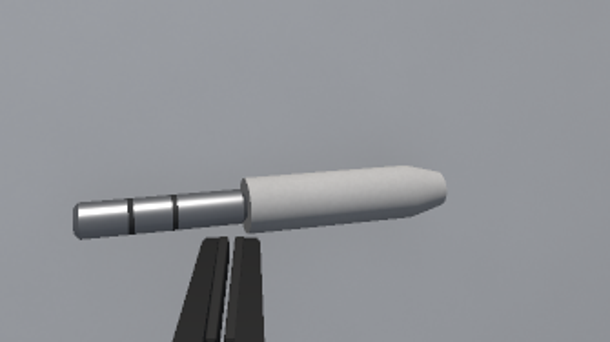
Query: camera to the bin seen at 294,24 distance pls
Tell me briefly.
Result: Around 12.8 cm.
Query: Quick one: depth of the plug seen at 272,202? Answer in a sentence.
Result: The plug seen at 272,202 sits about 12.0 cm away.
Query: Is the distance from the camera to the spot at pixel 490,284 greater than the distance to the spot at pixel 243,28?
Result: yes
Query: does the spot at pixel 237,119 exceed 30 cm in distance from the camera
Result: no
